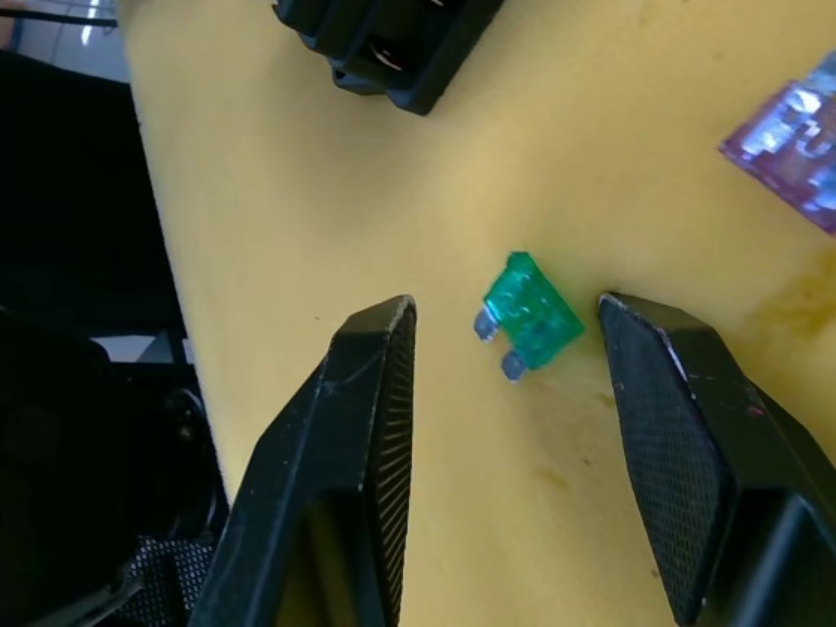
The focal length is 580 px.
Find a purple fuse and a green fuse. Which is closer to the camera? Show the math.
Purple fuse: at (830, 150), depth ≈ 7.4 cm
Green fuse: at (529, 311), depth ≈ 10.3 cm
Compare the depths: 7.4 < 10.3
Closer: purple fuse
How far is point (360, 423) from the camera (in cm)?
6.4
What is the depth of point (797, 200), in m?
0.08
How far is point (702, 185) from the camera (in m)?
0.09
